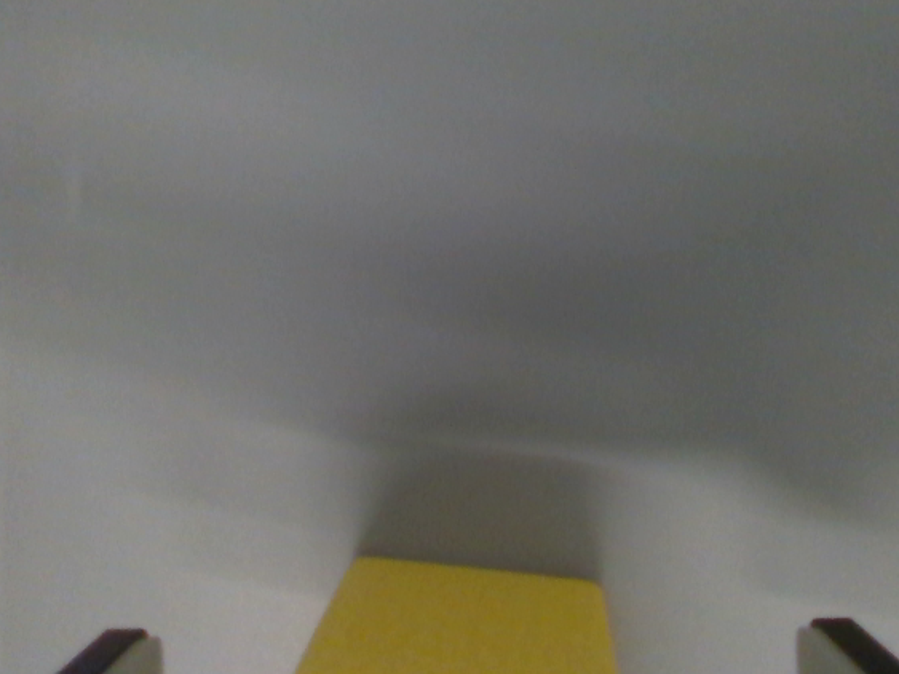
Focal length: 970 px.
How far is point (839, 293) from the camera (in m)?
0.161
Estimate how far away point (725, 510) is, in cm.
16.6
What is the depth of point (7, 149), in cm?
16.5
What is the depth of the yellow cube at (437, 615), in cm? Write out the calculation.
Real size ≈ 4.4 cm
Opposite edges: (324, 615), (605, 615)
Size in pixels = 605 - 324 = 281 px
Distance = focal length * real size / size in pixels = 970 * 4.4 / 281 = 15.2 cm
